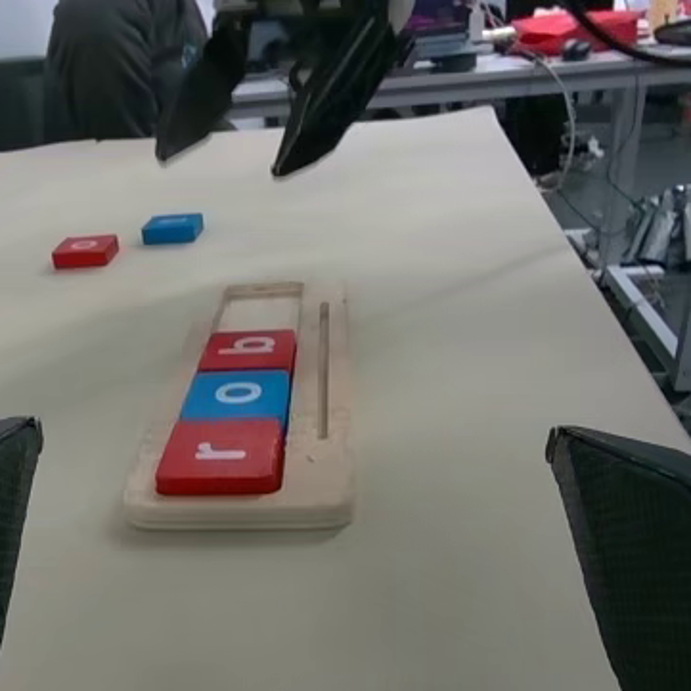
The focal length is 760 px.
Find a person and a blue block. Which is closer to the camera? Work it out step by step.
Person: pixel (119, 37), depth ≈ 98.3 cm
Blue block: pixel (171, 226), depth ≈ 43.2 cm
Comparison: 43.2 < 98.3
Closer: blue block
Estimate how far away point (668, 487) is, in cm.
7.5
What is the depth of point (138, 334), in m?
0.324
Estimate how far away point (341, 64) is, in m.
0.304
